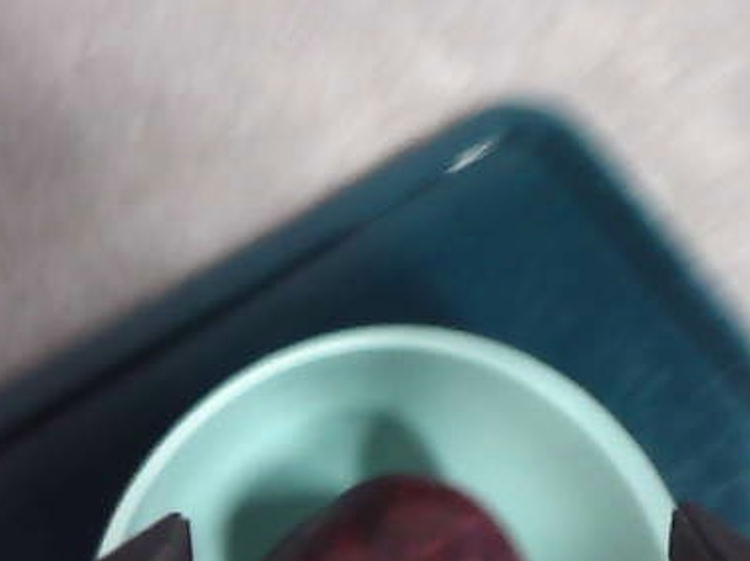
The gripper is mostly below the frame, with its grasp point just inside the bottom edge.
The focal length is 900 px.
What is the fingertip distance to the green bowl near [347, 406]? 104 millimetres
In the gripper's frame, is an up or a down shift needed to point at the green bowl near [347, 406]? Down
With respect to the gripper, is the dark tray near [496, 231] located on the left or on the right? Right
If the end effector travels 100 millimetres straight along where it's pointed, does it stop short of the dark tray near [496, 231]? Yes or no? Yes
